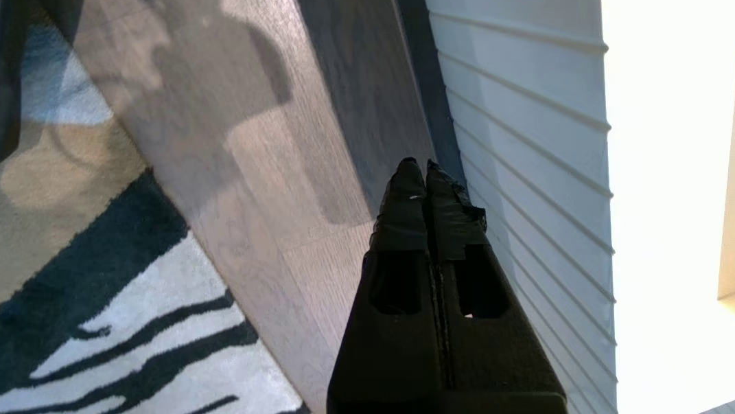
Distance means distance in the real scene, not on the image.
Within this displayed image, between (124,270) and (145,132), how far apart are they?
0.181 m

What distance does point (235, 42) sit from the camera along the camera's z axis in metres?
0.471

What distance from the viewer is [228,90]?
49.1 cm

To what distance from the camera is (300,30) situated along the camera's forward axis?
47.7cm

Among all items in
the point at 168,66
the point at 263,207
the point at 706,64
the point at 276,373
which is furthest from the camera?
the point at 276,373

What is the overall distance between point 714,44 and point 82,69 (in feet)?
1.750

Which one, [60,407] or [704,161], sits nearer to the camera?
[704,161]

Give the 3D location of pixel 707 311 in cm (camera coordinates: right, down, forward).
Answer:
(26.9, 8.3, 33.9)

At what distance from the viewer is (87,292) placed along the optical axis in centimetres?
55.7

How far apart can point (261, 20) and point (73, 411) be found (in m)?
0.591

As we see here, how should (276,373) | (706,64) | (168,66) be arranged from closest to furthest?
(706,64) → (168,66) → (276,373)

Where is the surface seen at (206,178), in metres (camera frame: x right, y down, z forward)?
(-0.191, -0.033, 0.528)

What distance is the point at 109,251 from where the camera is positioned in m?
0.541

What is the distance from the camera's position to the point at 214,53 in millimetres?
472

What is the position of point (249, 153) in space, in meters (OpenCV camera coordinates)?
(-0.140, -0.063, 0.526)

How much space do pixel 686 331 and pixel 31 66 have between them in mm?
639

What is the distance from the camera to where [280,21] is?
0.469 m

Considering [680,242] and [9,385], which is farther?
[9,385]

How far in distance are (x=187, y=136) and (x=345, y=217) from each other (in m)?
0.215

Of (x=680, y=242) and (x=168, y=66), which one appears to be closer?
(x=680, y=242)

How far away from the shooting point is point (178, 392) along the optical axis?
64.8 centimetres

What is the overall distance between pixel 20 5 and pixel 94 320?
439 mm

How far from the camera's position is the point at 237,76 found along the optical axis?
0.486m
